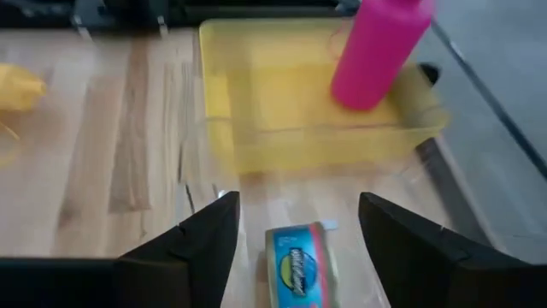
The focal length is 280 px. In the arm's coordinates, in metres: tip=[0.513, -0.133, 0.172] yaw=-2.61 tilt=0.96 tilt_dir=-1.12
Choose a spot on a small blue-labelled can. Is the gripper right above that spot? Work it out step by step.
Small blue-labelled can: pixel (297, 274)
Going straight down, the gripper lands at: (273, 261)
Error right in the picture ≈ 0.016 m
Error up in the picture ≈ -0.008 m
Picture right, in the arm's axes = (cos(yaw), sin(yaw)) = (cos(-2.61), sin(-2.61)) = (-0.862, -0.507)
Picture up, in the arm's axes = (-sin(yaw), cos(yaw)) = (0.507, -0.862)
Move = error right · picture right + error up · picture up = 0.016 · (-0.862, -0.507) + (-0.008) · (0.507, -0.862) = (-0.018, -0.001) m
New position = tip + move = (0.513, -0.133) + (-0.018, -0.001) = (0.495, -0.134) m
Distance to move = √((-0.018)² + (-0.001)²) = 0.018 m
Lined up (within 0.02 m)? 0.018 < 0.02, so yes
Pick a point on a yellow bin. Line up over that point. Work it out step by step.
Yellow bin: pixel (298, 147)
Going straight down, the gripper lands at: (273, 261)
Error right in the picture ≈ 0.028 m
Error up in the picture ≈ 0.117 m
Picture right, in the arm's axes = (cos(yaw), sin(yaw)) = (cos(-2.61), sin(-2.61)) = (-0.862, -0.507)
Picture up, in the arm's axes = (-sin(yaw), cos(yaw)) = (0.507, -0.862)
Move = error right · picture right + error up · picture up = 0.028 · (-0.862, -0.507) + 0.117 · (0.507, -0.862) = (0.035, -0.115) m
New position = tip + move = (0.513, -0.133) + (0.035, -0.115) = (0.548, -0.248) m
Distance to move = √(0.035² + (-0.115)²) = 0.120 m
Lined up before the move (within 0.02 m)? 0.120 ≥ 0.02, so no
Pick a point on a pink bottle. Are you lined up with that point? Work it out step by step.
Pink bottle: pixel (375, 51)
Going straight down, the gripper lands at: (273, 261)
Error right in the picture ≈ 0.106 m
Error up in the picture ≈ 0.212 m
Picture right, in the arm's axes = (cos(yaw), sin(yaw)) = (cos(-2.61), sin(-2.61)) = (-0.862, -0.507)
Picture up, in the arm's axes = (-sin(yaw), cos(yaw)) = (0.507, -0.862)
Move = error right · picture right + error up · picture up = 0.106 · (-0.862, -0.507) + 0.212 · (0.507, -0.862) = (0.016, -0.236) m
New position = tip + move = (0.513, -0.133) + (0.016, -0.236) = (0.529, -0.369) m
Distance to move = √(0.016² + (-0.236)²) = 0.237 m
Lined up (within 0.02 m)? 0.237 ≥ 0.02, so no
